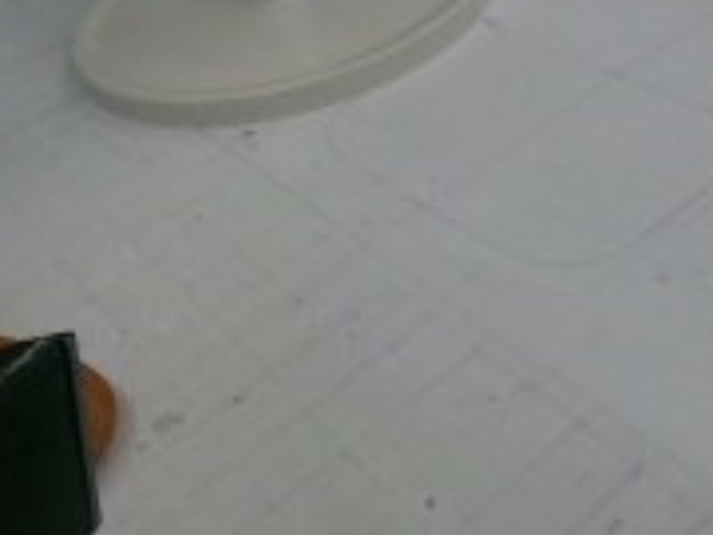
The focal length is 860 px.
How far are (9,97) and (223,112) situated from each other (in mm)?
133

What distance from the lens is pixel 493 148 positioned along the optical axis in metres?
0.313

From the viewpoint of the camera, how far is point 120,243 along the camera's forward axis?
31.9 cm

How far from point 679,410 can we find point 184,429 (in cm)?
13.5

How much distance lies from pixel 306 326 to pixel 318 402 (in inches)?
1.23

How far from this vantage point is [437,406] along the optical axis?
0.755 ft

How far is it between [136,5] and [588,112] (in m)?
0.247

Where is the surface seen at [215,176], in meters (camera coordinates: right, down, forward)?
(-0.053, -0.034, 0.338)

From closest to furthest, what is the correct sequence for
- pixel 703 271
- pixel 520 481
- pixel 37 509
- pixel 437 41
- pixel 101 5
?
1. pixel 37 509
2. pixel 520 481
3. pixel 703 271
4. pixel 437 41
5. pixel 101 5

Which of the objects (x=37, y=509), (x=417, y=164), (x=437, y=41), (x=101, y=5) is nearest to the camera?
(x=37, y=509)

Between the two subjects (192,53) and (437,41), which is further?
(192,53)

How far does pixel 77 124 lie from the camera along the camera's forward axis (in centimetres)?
39.5

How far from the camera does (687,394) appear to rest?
0.705 ft

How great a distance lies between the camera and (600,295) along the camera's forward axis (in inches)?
9.74

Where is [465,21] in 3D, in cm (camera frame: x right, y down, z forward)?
(4.8, -10.6, 38.0)

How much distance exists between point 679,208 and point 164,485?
175 mm

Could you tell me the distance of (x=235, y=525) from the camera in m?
0.217

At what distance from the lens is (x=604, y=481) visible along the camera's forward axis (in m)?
0.201

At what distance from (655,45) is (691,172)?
0.275 ft

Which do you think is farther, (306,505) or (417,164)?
(417,164)

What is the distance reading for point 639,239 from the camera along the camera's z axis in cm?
26.1

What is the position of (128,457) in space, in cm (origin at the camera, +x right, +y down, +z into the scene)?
(-6.3, 5.3, 24.1)
